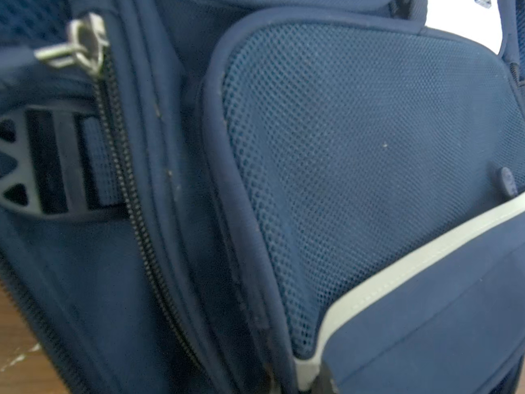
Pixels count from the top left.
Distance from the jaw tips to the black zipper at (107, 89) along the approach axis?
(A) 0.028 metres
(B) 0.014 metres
B
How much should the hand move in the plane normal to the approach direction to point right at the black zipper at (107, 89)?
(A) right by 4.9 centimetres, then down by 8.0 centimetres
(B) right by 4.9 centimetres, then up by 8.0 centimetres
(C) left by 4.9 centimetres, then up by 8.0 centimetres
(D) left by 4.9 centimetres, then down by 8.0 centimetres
C
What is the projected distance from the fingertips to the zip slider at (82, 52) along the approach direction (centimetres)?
1.5 centimetres
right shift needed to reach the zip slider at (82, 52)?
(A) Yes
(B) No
B
